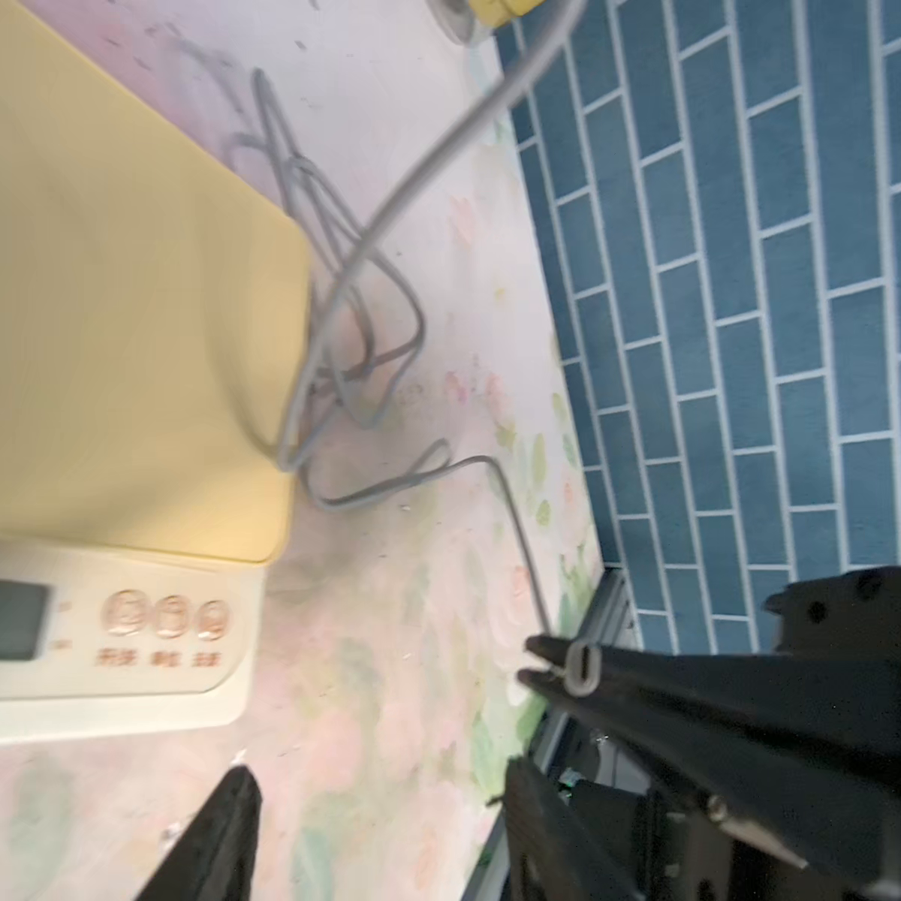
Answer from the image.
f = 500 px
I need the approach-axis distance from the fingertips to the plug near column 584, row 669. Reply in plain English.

The fingertips would draw even with the plug near column 584, row 669 after a forward move of 28 mm.

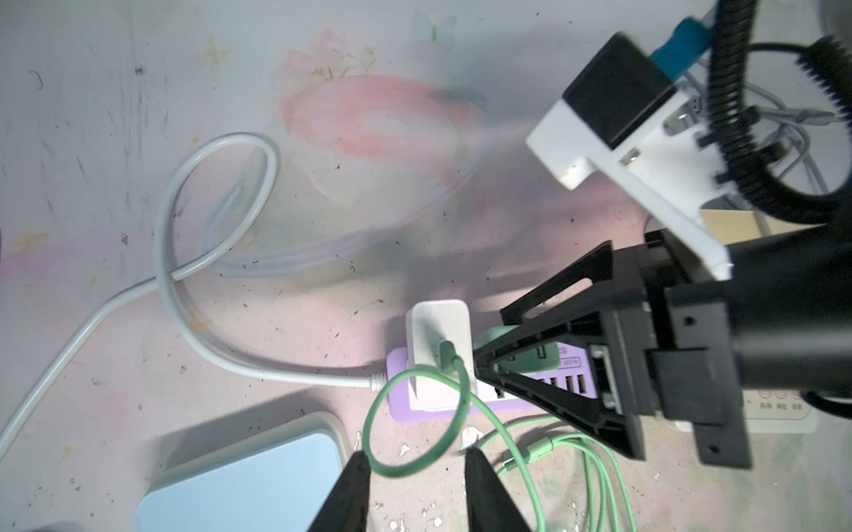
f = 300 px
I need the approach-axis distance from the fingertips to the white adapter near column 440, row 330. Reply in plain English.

The fingertips would draw even with the white adapter near column 440, row 330 after a forward move of 79 mm.

